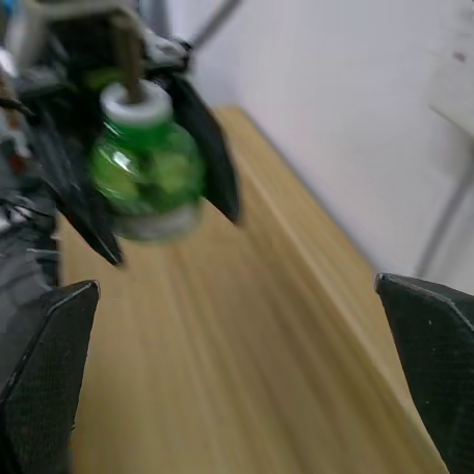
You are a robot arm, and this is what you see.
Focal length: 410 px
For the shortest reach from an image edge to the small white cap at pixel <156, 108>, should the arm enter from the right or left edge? left
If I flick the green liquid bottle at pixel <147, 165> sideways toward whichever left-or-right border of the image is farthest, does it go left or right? right
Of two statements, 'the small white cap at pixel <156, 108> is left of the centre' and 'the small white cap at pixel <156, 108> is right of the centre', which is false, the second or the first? the second
